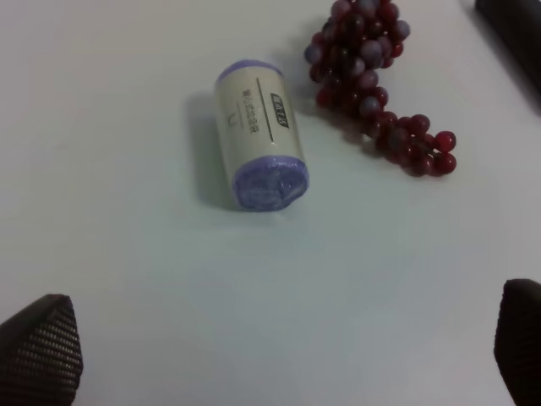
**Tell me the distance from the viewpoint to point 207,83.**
49.4 centimeters

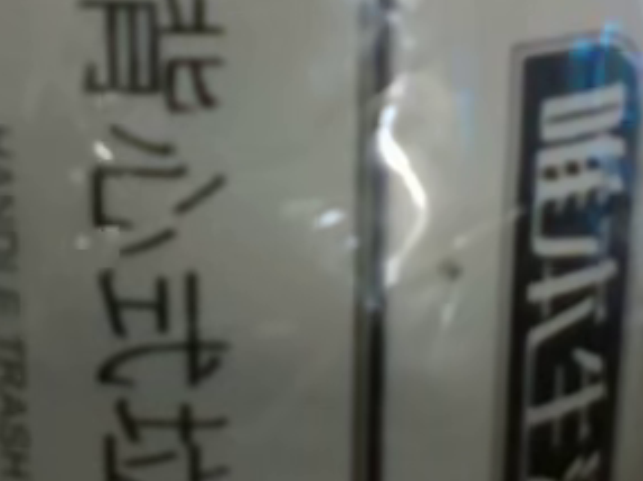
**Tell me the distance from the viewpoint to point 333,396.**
7.3 centimeters

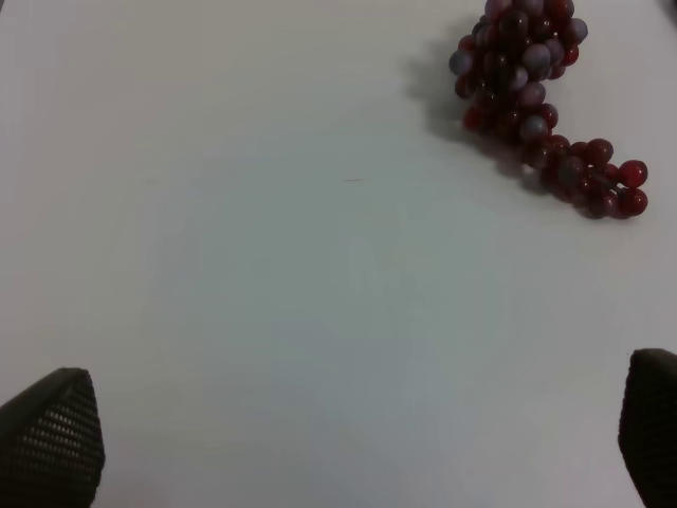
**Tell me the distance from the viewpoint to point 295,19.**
54.7 centimeters

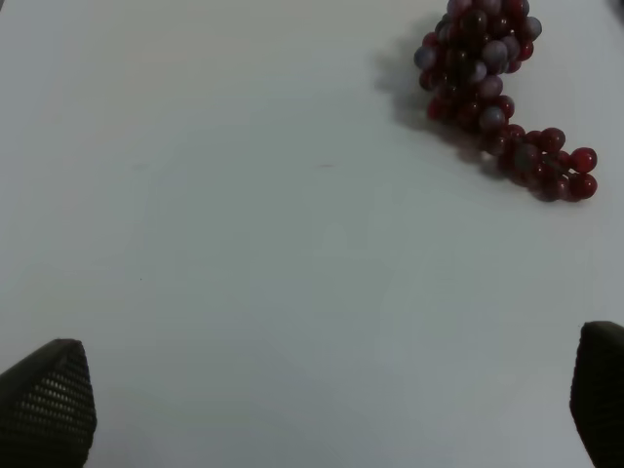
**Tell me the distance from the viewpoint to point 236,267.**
40.9 centimeters

